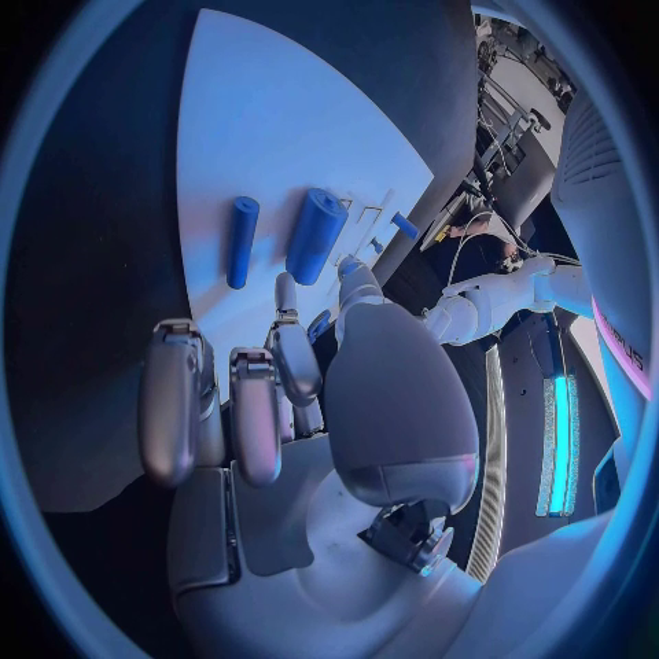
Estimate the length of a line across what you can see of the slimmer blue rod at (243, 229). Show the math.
Actual size ≈ 4.9 cm
Opposite edges: (236, 289), (247, 196)
Apparent size = √((247 - 236)² + (289 - 196)²) = 94 px
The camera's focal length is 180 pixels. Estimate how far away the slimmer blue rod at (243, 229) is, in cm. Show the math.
Depth = focal length × actual size / apparent size = 180 × 4.9 / 94 = 9.4 cm
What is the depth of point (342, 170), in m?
0.125
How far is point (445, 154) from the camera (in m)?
0.229
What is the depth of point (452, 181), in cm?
39.0
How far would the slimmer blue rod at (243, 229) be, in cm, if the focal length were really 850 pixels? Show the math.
Depth = focal length × actual size / apparent size = 850 × 4.9 / 94 = 44.3 cm
